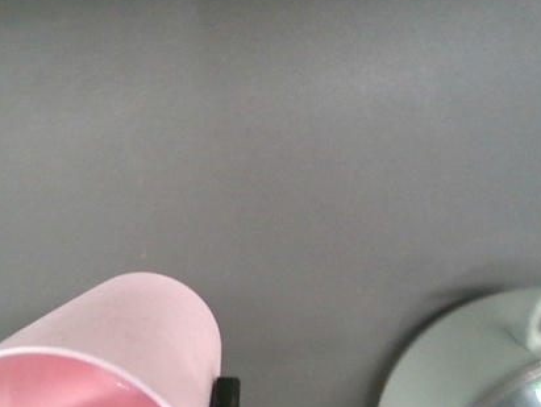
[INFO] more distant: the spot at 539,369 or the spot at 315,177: the spot at 315,177
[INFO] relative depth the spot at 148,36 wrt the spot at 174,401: 28.5 centimeters
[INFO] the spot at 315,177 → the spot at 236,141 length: 6.9 centimeters
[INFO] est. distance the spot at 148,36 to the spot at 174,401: 34.5 centimeters
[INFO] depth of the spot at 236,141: 40.9 centimeters
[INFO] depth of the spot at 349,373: 42.3 centimeters
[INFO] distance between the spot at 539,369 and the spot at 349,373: 16.6 centimeters
